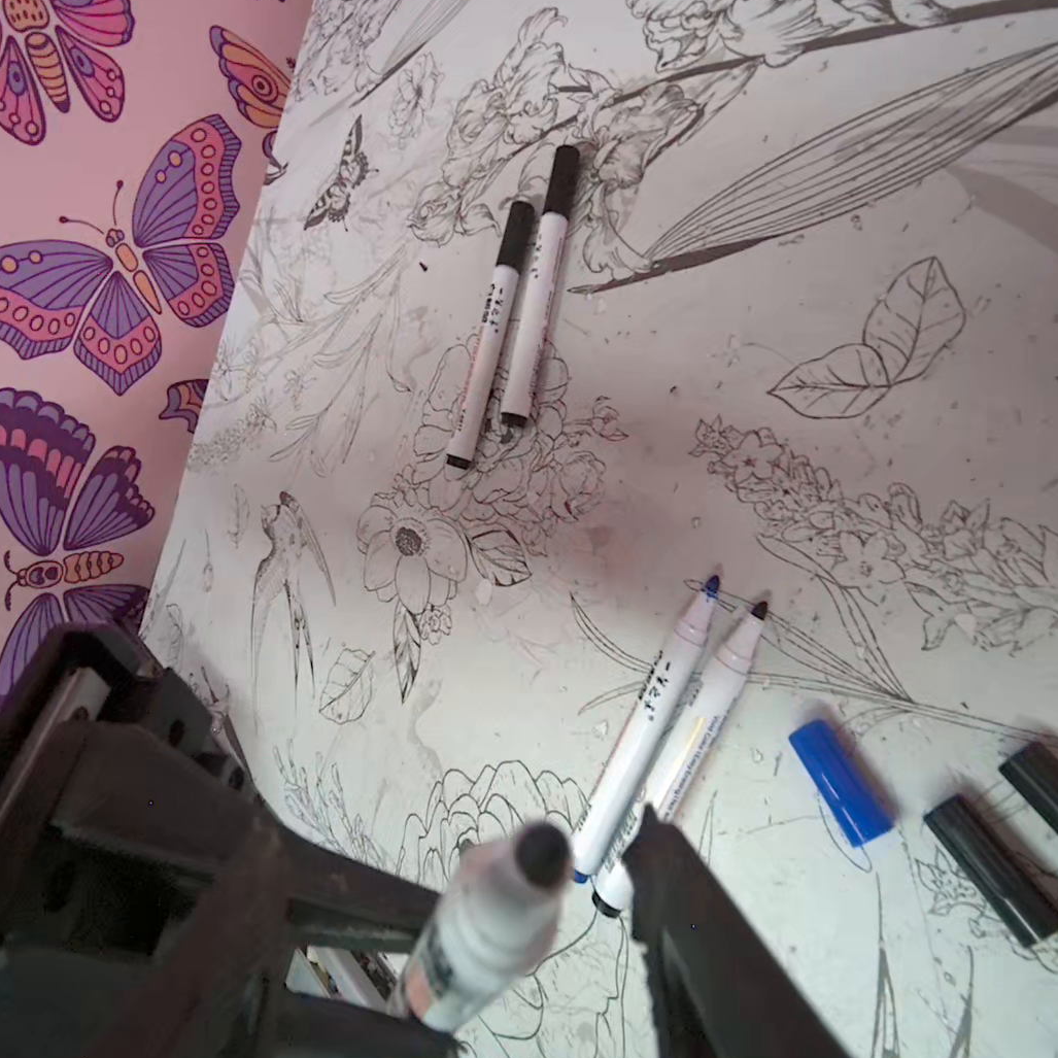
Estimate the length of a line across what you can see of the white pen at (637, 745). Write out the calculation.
True size ~ 12.4 cm
Edges: (575, 879), (716, 576)
Size in the image = sqrt((716 - 575)**2 + (879 - 576)**2) = 334 px
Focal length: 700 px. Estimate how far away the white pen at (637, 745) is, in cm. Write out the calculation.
Depth = focal length * true size / size in the image = 700 * 12.4 / 334 = 26.0 cm
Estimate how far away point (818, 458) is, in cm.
25.0
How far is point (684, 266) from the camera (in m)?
0.304
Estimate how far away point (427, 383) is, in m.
0.413
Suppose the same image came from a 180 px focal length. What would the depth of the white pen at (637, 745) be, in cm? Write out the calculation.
Depth = focal length * true size / size in the image = 180 * 12.4 / 334 = 6.7 cm
